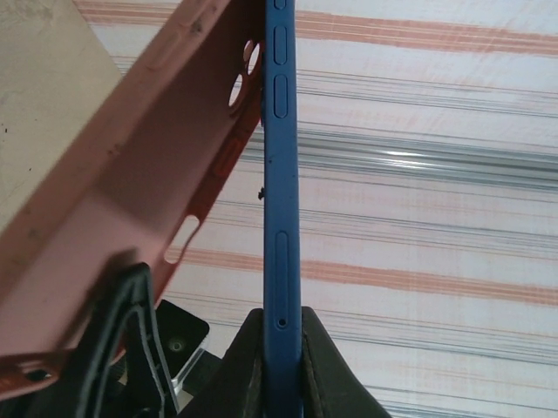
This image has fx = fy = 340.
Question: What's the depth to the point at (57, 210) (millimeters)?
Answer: roughly 68 millimeters

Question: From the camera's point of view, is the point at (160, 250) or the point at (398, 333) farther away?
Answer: the point at (398, 333)

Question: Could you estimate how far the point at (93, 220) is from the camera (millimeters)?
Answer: roughly 79 millimeters

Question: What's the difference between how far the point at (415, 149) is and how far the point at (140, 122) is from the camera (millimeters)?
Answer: roughly 616 millimeters

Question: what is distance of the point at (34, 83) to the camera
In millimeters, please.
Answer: roughly 400 millimeters

